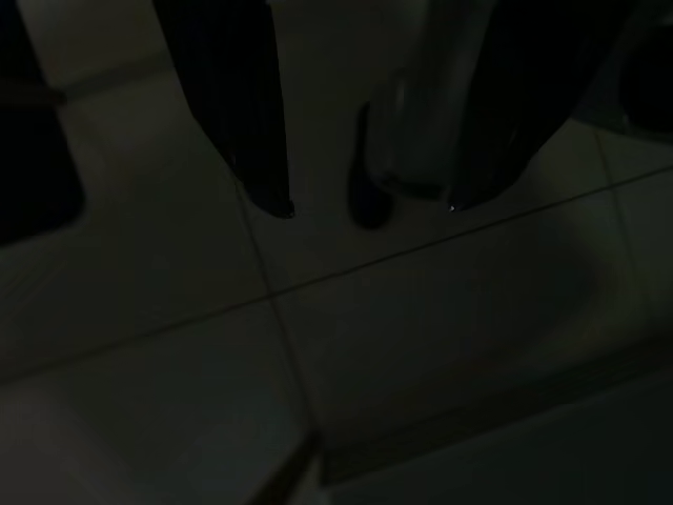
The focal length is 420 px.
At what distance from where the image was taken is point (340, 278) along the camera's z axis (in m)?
0.655

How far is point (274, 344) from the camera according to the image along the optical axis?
2.161 feet

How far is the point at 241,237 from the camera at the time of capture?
65.6cm

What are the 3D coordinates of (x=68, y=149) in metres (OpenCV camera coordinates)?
(-0.423, -0.169, 0.654)

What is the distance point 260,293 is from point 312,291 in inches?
3.25

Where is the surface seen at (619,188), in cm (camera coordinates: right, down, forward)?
(45.8, -11.1, 67.6)

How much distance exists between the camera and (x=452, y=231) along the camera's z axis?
0.655 m

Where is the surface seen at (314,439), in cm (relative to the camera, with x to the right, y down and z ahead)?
(-3.6, 28.7, 66.1)

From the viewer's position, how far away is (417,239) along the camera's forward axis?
65.2 cm

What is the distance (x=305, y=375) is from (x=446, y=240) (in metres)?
0.305

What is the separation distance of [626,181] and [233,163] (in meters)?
0.761

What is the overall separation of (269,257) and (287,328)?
0.116 metres

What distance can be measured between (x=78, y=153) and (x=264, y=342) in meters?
0.416

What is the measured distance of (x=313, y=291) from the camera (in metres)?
0.656

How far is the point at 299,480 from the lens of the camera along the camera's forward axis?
0.481 metres

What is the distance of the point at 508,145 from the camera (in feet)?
0.271

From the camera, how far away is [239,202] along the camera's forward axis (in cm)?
65.5

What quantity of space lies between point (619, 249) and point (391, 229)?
39.2 centimetres
